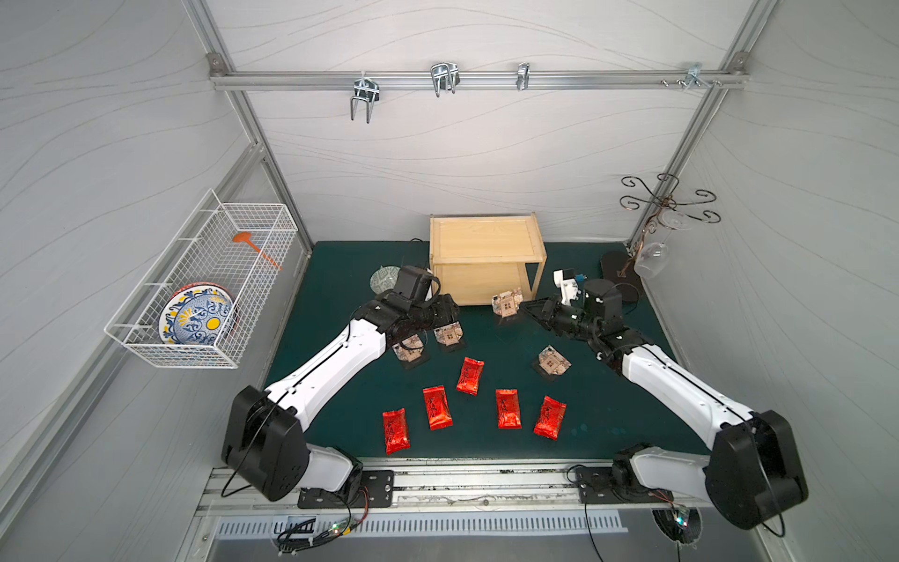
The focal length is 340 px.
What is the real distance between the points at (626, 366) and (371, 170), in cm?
85.9
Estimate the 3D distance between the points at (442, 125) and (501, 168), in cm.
22.1
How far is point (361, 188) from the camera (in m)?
1.076
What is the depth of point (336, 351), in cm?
50.5
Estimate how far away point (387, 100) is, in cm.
88.0
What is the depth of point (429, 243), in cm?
92.4
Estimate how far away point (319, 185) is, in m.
1.067
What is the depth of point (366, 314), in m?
0.580
